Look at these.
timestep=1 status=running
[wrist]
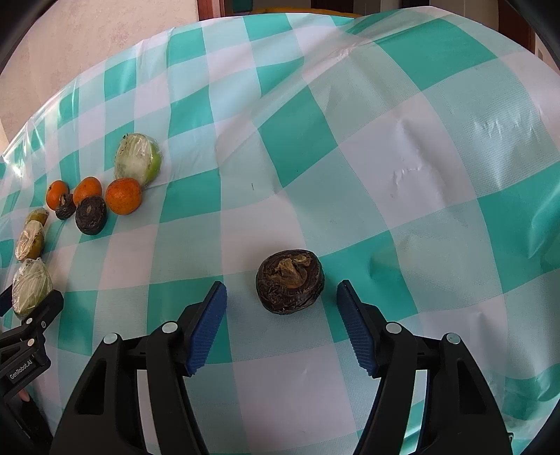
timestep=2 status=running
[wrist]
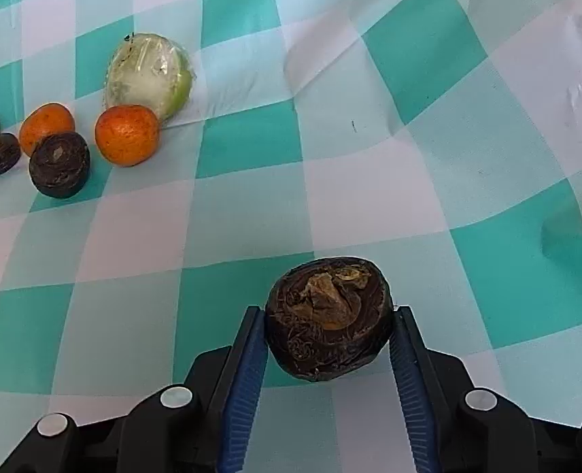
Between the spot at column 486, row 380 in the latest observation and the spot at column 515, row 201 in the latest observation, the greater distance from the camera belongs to the spot at column 515, row 201 in the latest observation.
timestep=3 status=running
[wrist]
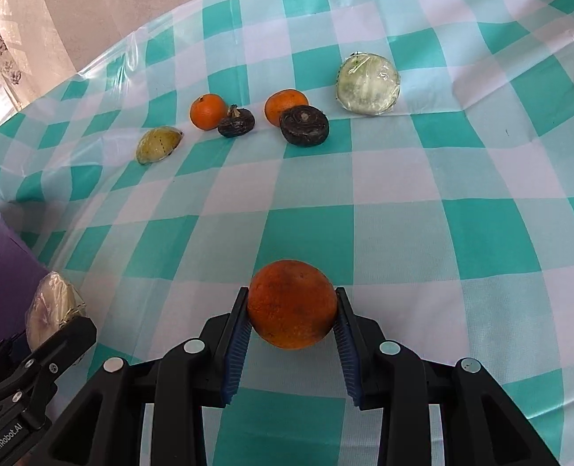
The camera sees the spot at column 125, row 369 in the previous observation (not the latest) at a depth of 14.9 centimetres.
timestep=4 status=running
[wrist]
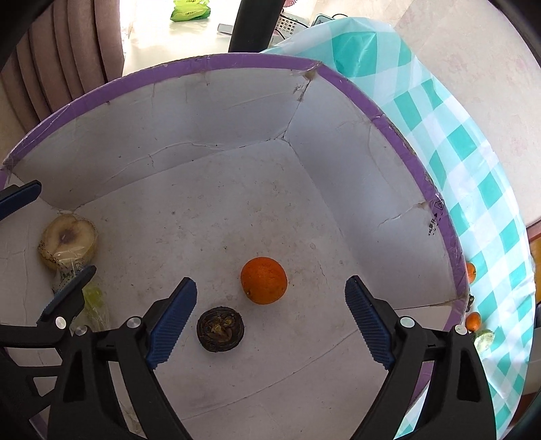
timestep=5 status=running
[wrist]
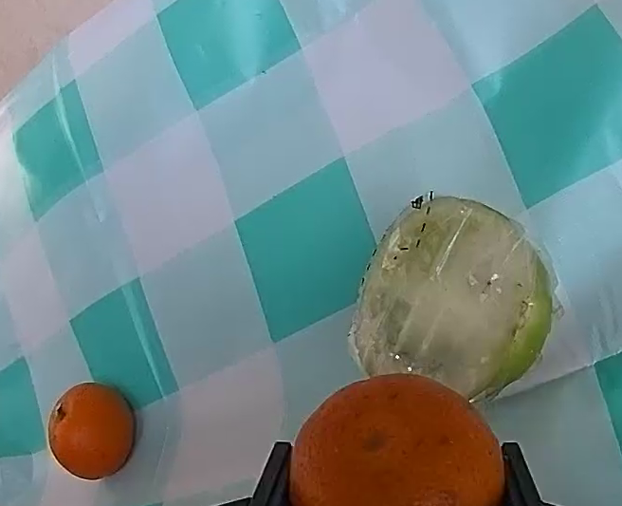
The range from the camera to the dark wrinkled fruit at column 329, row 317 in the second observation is 11.2 centimetres.
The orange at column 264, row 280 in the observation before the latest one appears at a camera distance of 15.4 centimetres.
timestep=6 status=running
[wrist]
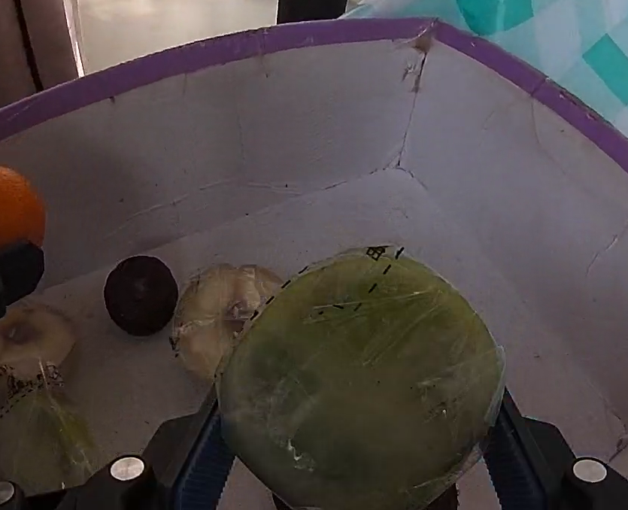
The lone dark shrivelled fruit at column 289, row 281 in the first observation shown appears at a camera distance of 11.0 centimetres.
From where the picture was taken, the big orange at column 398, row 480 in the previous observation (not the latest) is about 9.1 centimetres away.
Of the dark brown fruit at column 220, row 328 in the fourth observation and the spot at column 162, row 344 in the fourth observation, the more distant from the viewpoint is the dark brown fruit at column 220, row 328 in the fourth observation.
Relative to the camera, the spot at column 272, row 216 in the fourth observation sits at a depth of 21.0 centimetres.
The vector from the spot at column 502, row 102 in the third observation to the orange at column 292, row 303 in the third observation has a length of 24.0 centimetres.
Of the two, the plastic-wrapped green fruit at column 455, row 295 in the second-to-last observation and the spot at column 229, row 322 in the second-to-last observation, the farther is the spot at column 229, row 322 in the second-to-last observation.
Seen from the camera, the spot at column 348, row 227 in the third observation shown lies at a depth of 15.9 centimetres.
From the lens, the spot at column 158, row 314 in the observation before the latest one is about 26.6 centimetres away.
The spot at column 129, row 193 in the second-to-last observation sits 27.5 centimetres from the camera.
